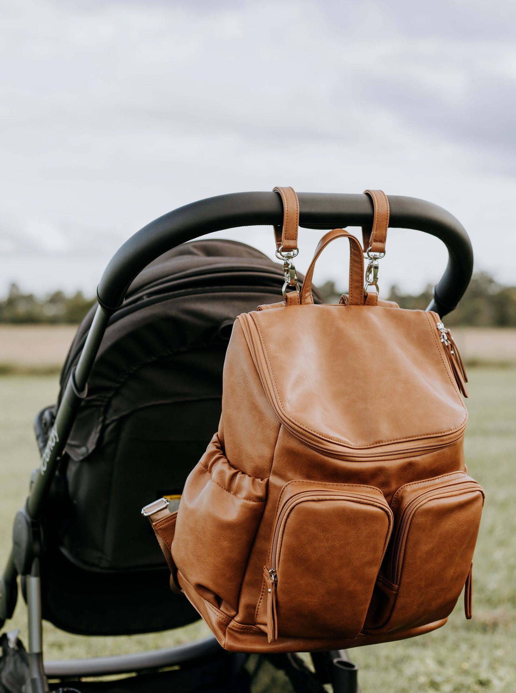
Of the tan leather backpack and the black stroller canopy at x=145, y=433, the one with the larger depth is the black stroller canopy.
The metal swivel clip at x=288, y=270 has a depth from the camera of 1.050 m.
Judging by eye, the stroller handlebar is 1.042 m from the camera.
In camera coordinates, the spot at x=437, y=543 has a depth of 1.032 m.
In this image, the depth of the spot at x=95, y=401 is roughly 1.344 m.
